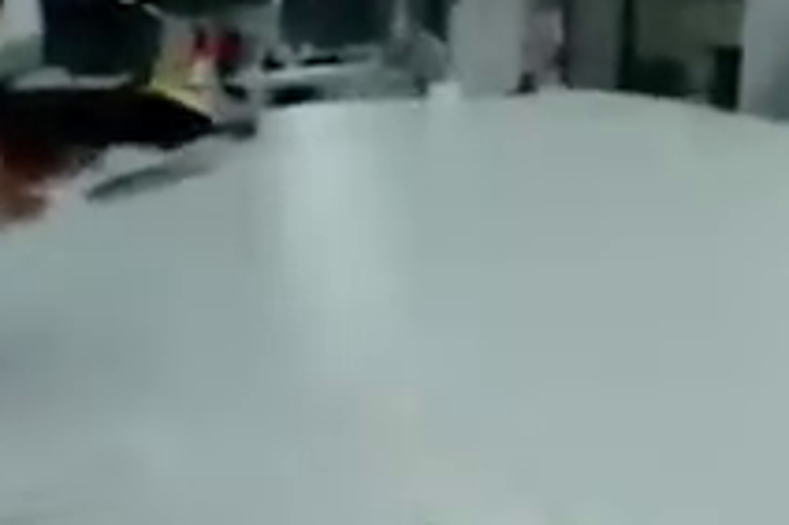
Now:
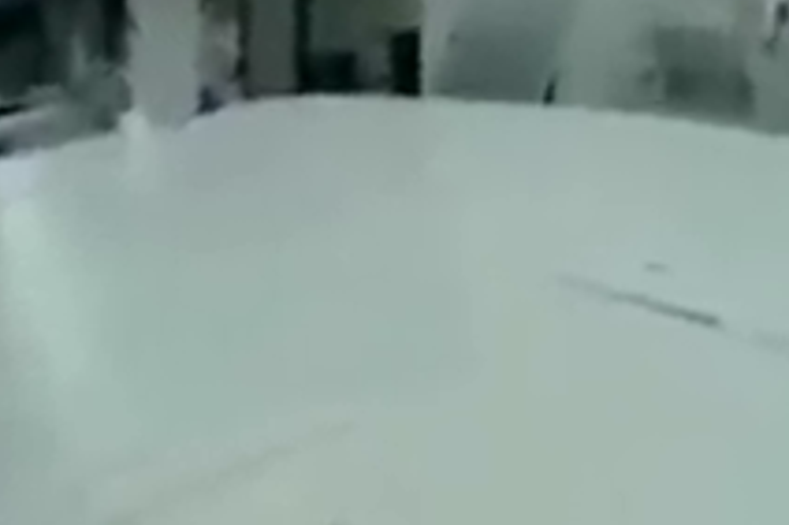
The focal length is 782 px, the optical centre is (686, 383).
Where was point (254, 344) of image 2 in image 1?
[508, 317]
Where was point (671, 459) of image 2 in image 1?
out of view
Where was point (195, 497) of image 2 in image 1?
[410, 442]
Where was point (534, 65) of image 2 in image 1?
out of view
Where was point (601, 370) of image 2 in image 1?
out of view
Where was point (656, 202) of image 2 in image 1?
out of view
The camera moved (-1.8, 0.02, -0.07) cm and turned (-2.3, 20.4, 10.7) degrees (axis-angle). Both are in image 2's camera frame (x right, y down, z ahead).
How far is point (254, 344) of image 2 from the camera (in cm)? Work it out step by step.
Same point in image 1: (508, 317)
Lens distortion: too large to triangulate
Estimated depth ≈ 30.3 cm
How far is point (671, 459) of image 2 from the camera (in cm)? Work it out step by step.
Same point in image 1: out of view, so can't triangulate
Estimated depth ≈ 23.7 cm
